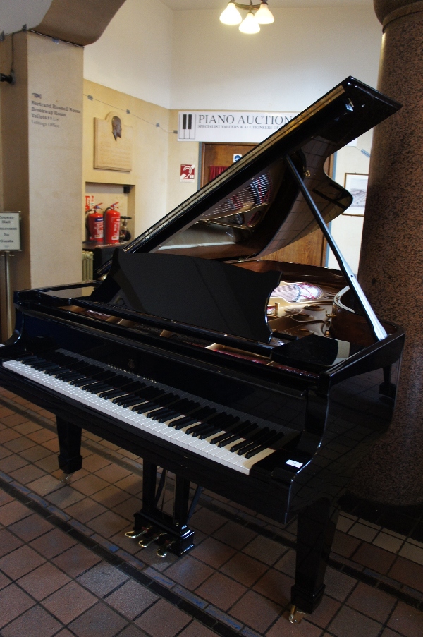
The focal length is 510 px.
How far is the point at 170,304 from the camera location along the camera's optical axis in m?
2.02

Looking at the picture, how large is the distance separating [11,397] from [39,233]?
1.33 meters

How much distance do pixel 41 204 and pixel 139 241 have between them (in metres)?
2.24

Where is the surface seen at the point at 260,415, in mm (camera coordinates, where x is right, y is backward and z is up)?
(150, -1565, -296)

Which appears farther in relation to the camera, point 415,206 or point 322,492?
point 415,206

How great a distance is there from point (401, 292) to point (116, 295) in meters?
1.32

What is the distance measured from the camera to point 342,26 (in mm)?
6746

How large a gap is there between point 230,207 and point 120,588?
1.81 metres

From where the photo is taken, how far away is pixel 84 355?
2070mm

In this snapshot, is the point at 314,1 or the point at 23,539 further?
the point at 314,1

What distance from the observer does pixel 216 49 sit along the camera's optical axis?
7195mm

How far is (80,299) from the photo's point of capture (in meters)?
2.33

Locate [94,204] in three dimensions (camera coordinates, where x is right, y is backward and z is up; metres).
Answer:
(-1.43, -6.26, 1.39)

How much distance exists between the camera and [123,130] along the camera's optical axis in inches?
253

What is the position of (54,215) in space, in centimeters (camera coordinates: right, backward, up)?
(-129, -420, 85)

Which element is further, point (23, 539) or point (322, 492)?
point (23, 539)

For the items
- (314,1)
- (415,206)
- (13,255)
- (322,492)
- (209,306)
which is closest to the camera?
(322,492)

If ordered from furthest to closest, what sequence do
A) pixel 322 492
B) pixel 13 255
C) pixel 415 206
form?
pixel 13 255
pixel 415 206
pixel 322 492

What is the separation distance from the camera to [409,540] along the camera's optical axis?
7.70ft

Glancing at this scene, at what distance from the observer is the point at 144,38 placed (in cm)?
667

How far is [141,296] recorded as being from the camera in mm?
2113

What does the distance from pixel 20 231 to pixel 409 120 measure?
3.00 metres

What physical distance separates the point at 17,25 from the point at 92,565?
3.76 metres
